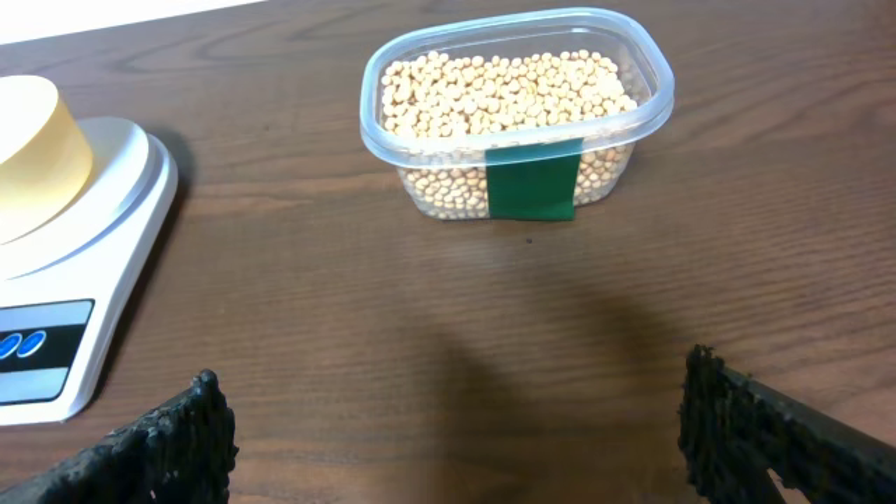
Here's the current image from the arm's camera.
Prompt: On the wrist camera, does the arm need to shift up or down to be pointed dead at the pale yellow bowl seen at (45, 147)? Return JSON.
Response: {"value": "up"}

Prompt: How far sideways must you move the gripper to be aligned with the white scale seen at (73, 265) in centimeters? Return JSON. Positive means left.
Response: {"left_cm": 21.8}

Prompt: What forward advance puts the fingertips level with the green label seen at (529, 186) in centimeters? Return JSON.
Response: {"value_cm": 15.9}

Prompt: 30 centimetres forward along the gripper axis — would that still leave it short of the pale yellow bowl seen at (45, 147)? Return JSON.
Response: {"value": false}

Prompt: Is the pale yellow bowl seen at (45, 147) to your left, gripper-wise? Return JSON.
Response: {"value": true}

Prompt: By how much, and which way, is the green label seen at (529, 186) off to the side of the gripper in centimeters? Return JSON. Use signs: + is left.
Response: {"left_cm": -4.4}

